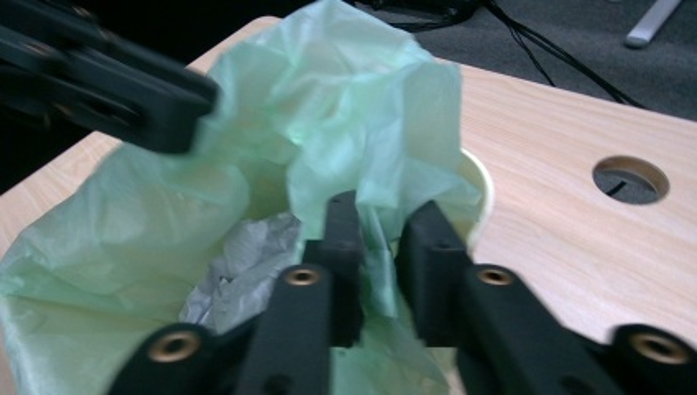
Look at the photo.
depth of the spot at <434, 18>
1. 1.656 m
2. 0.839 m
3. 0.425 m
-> 1
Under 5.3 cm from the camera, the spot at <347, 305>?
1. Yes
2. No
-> 2
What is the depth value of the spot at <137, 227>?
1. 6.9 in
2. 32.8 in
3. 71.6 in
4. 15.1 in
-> 1
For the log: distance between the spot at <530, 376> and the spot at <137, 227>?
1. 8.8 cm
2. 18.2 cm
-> 2
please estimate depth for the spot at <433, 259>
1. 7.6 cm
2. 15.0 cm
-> 1
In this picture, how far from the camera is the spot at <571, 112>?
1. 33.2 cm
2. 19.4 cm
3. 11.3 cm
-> 1
